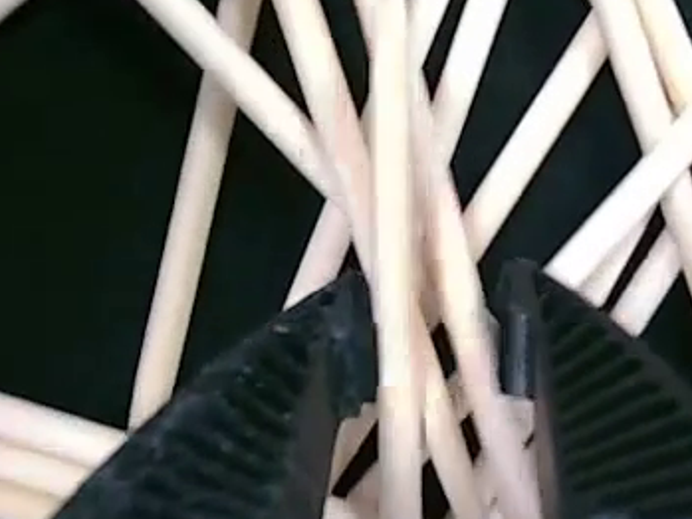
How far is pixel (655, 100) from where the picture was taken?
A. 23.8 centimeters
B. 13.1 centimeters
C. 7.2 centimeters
B.
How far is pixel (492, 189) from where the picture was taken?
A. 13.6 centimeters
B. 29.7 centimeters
A.
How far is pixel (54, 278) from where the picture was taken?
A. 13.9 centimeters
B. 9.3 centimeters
A.
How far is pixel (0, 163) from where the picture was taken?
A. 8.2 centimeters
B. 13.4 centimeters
B.
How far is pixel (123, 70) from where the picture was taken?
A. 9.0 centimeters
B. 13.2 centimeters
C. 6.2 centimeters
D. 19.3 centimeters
B.
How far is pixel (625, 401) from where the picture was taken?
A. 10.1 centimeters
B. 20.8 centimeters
A.
